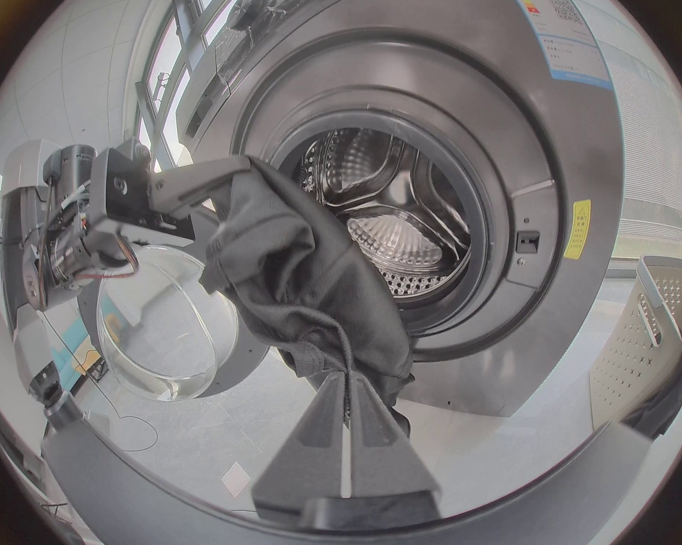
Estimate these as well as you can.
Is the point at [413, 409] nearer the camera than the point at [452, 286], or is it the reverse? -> That would be the point at [452, 286].
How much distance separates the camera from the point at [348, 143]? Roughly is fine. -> Roughly 441 millimeters.
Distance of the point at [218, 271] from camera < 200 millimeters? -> yes
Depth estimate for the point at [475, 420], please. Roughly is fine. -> I'd say 330 millimeters.
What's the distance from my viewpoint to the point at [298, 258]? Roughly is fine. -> About 110 millimeters.
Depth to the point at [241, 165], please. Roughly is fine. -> 111 millimeters from the camera.
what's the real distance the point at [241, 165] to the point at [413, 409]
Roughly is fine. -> 600 millimeters or so.
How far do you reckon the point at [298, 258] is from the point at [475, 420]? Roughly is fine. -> It's about 560 millimeters.
